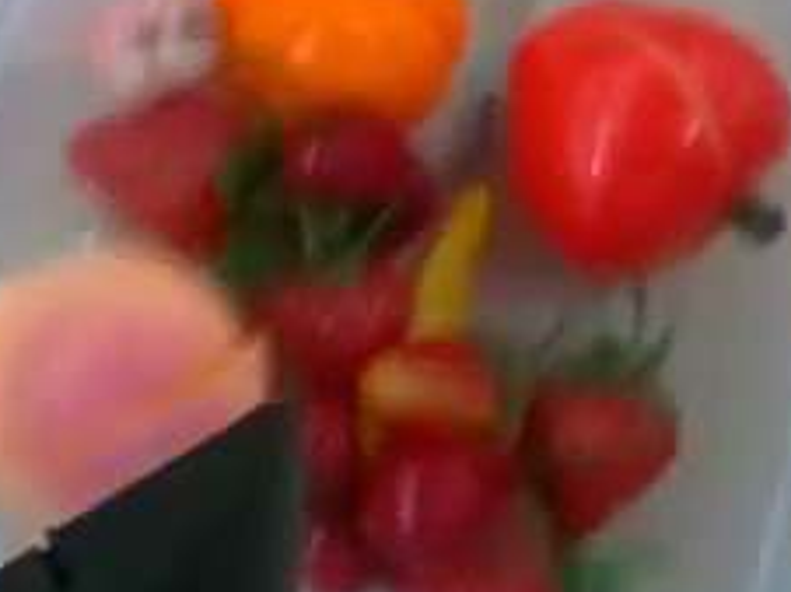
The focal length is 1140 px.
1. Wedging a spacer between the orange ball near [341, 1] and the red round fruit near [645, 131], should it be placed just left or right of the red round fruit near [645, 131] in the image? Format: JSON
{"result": "left"}
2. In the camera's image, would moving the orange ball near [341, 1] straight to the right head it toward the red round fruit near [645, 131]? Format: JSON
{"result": "yes"}
